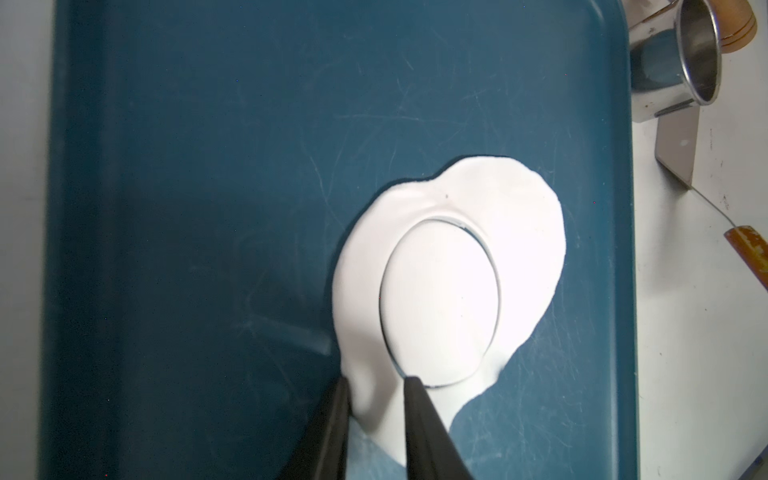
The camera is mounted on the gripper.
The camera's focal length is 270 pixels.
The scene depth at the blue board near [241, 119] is 87 millimetres.
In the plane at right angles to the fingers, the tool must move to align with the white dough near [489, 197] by 52 millimetres to the right and 45 millimetres up.
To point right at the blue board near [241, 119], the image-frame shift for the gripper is up.
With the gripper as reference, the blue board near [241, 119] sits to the left.
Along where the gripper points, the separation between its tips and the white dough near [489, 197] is 60 millimetres.
